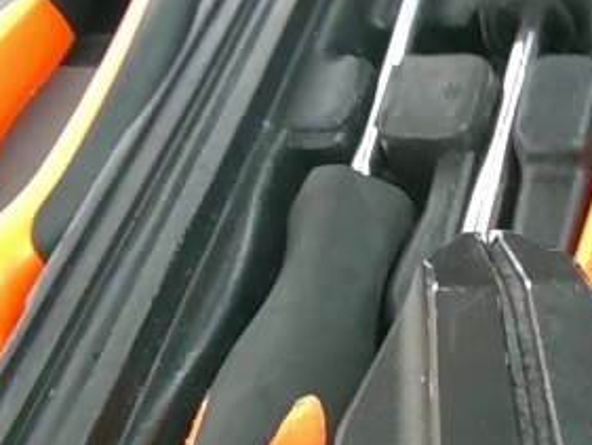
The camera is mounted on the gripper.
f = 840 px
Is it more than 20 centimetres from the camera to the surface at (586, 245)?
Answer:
nope
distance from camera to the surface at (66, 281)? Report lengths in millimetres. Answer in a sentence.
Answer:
Looking through the camera, the surface at (66, 281) is about 126 millimetres away.
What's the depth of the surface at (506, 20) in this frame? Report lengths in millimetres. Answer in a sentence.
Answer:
The range from the camera to the surface at (506, 20) is 146 millimetres.
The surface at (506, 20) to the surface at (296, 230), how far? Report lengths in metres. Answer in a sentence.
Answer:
Between the surface at (506, 20) and the surface at (296, 230), the distance is 0.057 metres.
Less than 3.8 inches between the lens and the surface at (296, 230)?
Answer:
nope
